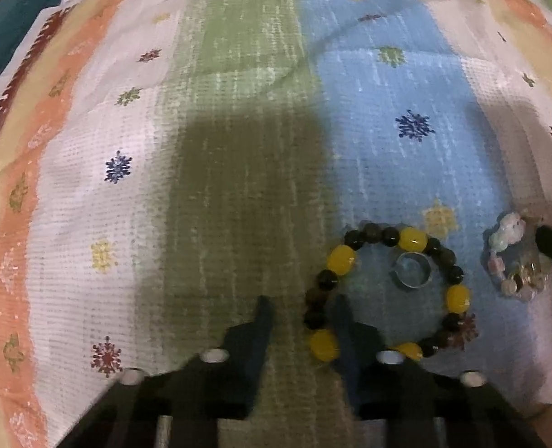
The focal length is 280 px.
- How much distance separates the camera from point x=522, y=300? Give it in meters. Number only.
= 0.105
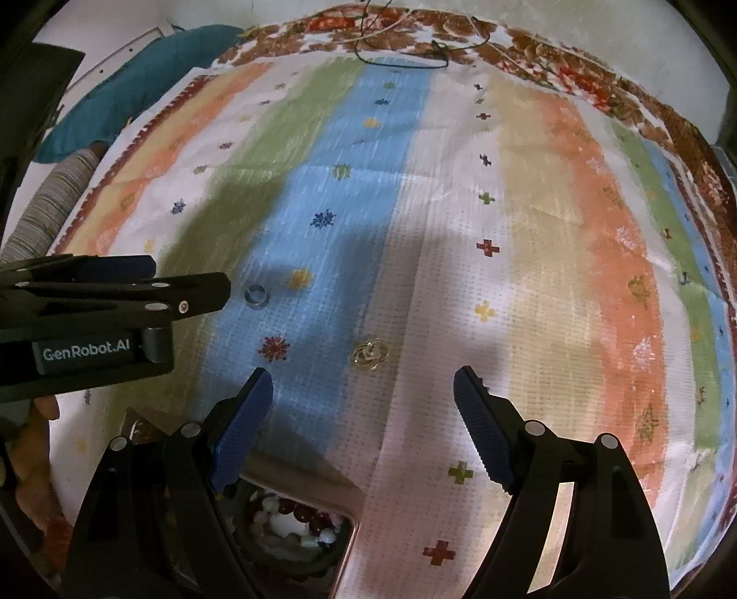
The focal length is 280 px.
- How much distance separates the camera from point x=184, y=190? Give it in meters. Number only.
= 0.269
